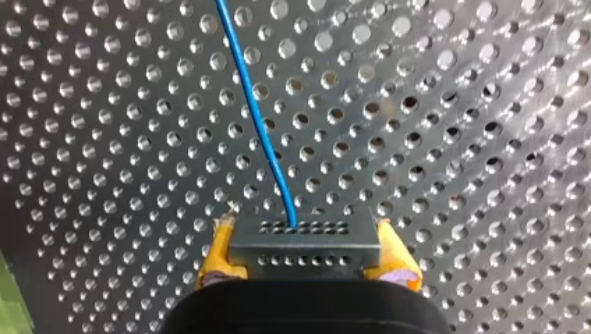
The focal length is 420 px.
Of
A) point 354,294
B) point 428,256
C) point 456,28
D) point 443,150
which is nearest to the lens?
point 354,294

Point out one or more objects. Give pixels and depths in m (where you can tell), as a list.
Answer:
- blue cable (258,118)
- connector (304,241): 0.112 m
- table (452,139): 0.229 m

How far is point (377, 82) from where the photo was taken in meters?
0.224

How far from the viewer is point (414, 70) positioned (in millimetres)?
218

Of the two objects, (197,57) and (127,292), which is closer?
(197,57)

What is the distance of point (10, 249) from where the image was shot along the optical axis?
0.315 metres

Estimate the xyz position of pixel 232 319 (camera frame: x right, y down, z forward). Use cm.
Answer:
(-1.2, 2.5, 7.5)

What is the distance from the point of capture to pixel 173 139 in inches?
10.21

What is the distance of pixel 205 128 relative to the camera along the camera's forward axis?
251 millimetres

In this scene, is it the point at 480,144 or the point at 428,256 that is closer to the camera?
the point at 480,144

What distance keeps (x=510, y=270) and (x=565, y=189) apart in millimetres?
57

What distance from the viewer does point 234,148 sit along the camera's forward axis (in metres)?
0.252

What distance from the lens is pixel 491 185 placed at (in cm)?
23.4

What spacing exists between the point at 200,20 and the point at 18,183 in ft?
0.579

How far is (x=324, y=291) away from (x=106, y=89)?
22.2 centimetres

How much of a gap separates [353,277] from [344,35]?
146mm

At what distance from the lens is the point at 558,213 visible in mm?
233

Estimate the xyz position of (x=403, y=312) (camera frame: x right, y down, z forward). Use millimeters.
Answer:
(20, 25, 77)
